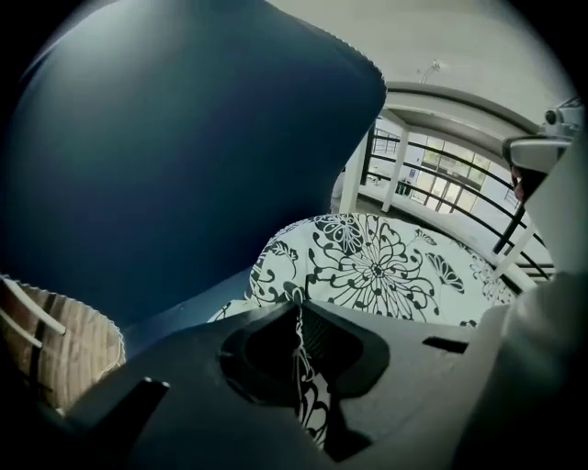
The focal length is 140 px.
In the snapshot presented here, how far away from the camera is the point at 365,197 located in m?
1.314

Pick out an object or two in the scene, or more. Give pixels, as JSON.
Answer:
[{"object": "cushion", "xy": [377, 267]}]

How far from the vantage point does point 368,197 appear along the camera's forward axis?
4.201 feet

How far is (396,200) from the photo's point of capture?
1127 mm

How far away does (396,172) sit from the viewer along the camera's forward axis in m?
0.944

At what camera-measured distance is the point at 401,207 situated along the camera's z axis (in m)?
1.050

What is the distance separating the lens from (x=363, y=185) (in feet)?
4.529

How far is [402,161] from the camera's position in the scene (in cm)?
86.9

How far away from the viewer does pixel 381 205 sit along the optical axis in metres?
1.196
